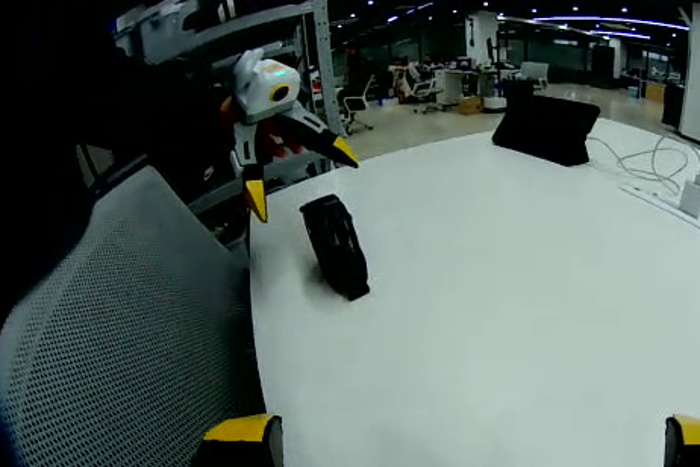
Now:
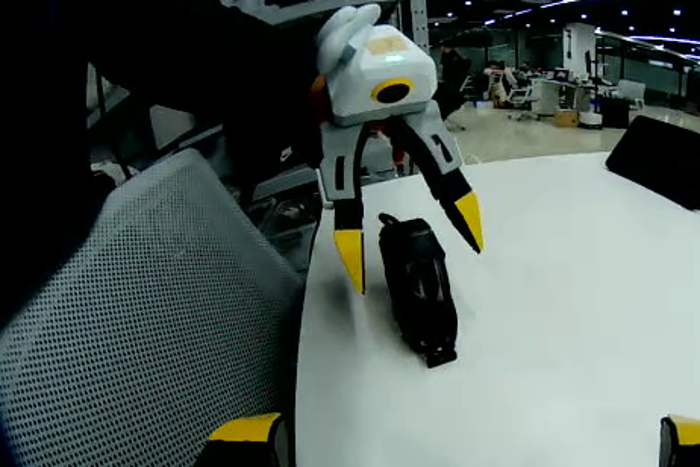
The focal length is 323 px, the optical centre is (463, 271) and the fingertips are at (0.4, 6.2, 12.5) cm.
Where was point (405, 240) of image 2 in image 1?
[320, 209]
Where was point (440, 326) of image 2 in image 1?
[354, 272]
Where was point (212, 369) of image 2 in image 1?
[187, 368]
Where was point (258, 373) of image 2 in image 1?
[223, 369]
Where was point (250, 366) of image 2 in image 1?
[217, 363]
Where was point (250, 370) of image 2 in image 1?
[218, 367]
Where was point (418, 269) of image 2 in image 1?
[332, 222]
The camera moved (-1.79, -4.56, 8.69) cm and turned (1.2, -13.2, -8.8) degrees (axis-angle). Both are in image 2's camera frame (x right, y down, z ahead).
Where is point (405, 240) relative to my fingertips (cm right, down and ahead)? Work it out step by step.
In image 1: (320, 209)
Lens distortion: too large to triangulate
Estimated depth ~ 22.7 cm
Right of the camera = (x - centre x) * depth / focal length = (405 - 463) * 22.7 / 323 = -4.1 cm
Down from the camera = (y - centre y) * depth / focal length = (240 - 271) * 22.7 / 323 = -2.2 cm
Offset = (right, down, depth) - fingertips = (-4.1, -2.2, 22.7) - (0.4, 6.2, 12.5) = (-4.5, -8.4, 10.2) cm
Would closing now pinch that exact spot? no
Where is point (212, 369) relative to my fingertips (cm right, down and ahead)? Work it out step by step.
In image 1: (187, 368)
Lens distortion: too large to triangulate
Estimated depth ~ 16.8 cm
Right of the camera ~ -17.6 cm
Down from the camera ~ 6.9 cm
Offset = (right, down, depth) - fingertips = (-17.6, 6.9, 16.8) - (0.4, 6.2, 12.5) = (-18.0, 0.7, 4.3) cm
Would closing now pinch that exact spot? no
